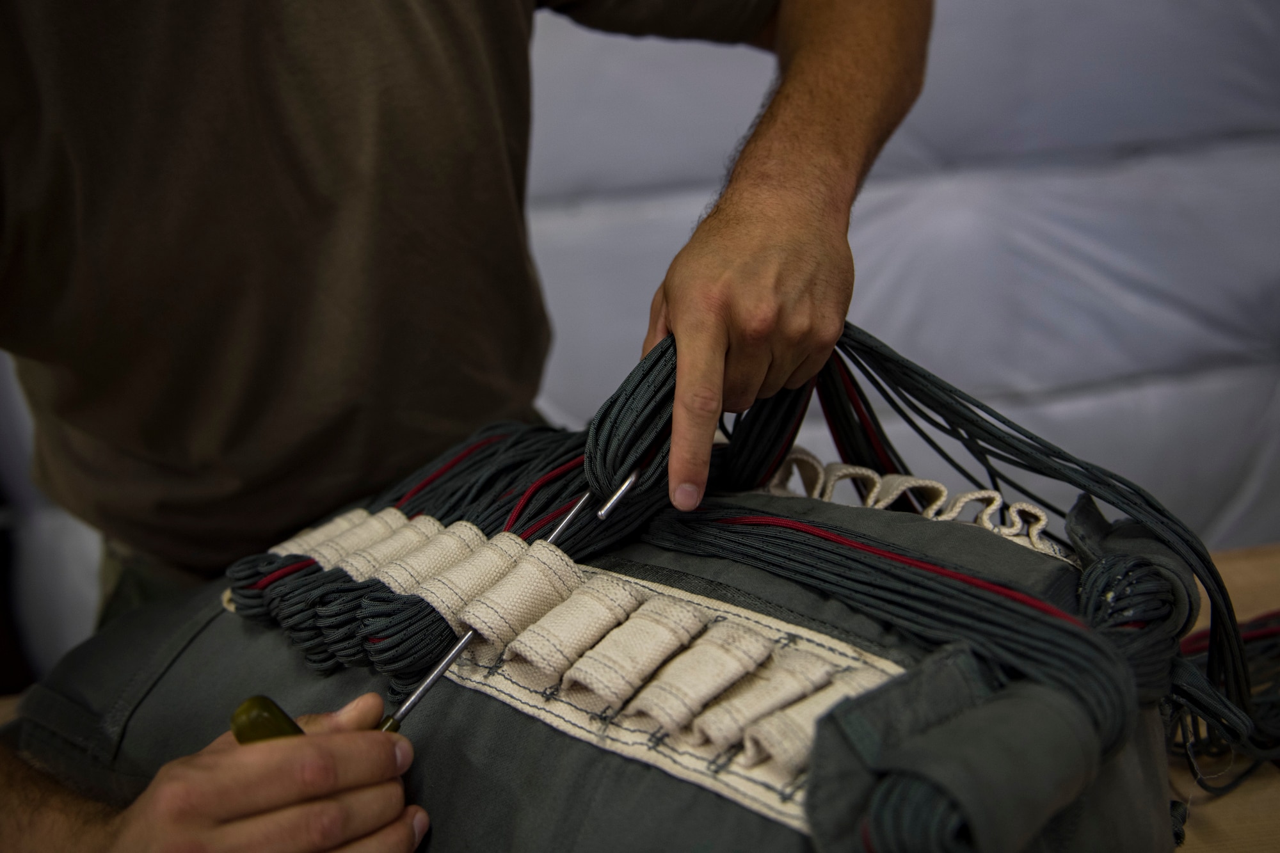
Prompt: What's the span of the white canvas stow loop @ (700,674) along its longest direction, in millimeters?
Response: Around 68 mm long.

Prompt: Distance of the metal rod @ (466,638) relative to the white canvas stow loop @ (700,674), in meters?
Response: About 0.129 m, straight-line.

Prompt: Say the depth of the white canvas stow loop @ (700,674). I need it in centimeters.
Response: 43.6 cm or so.

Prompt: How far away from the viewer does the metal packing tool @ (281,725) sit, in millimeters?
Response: I'd say 440 mm.

